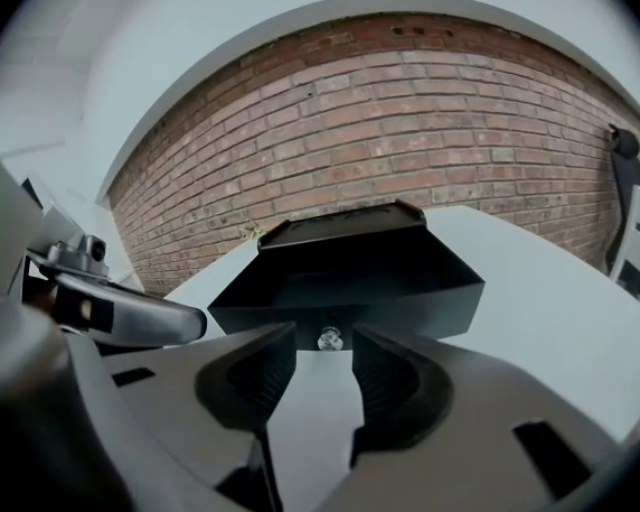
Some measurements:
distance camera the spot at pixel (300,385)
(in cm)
About 12.8 cm.
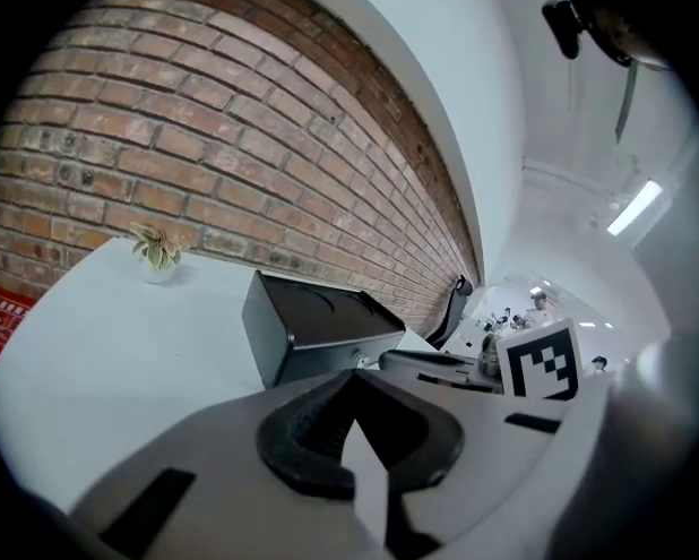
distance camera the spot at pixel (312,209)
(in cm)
About 44.0 cm.
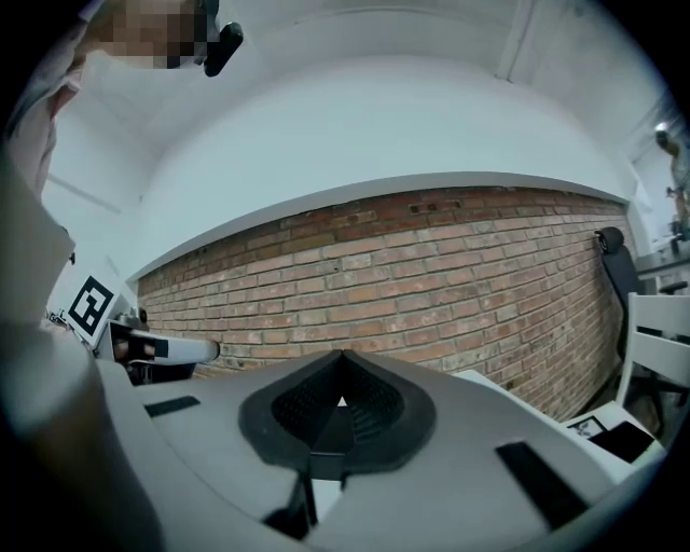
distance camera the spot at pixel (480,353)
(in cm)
About 44.5 cm.
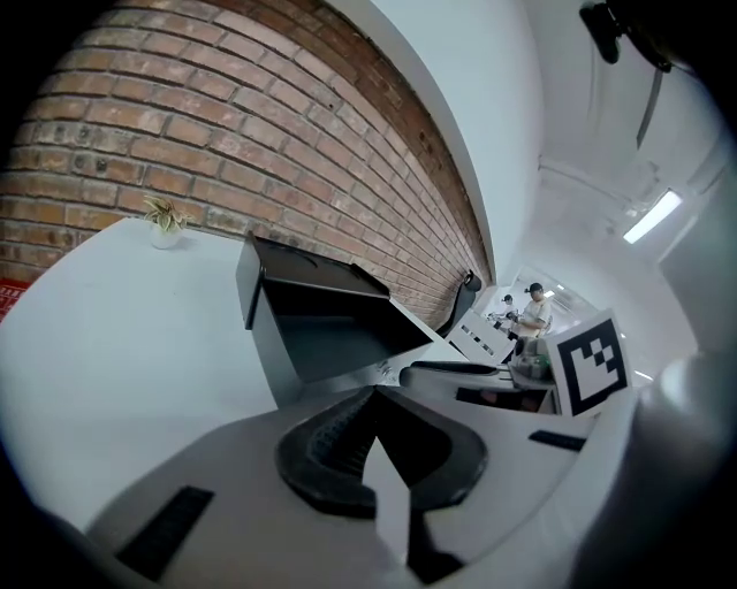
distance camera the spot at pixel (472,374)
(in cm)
About 13.3 cm.
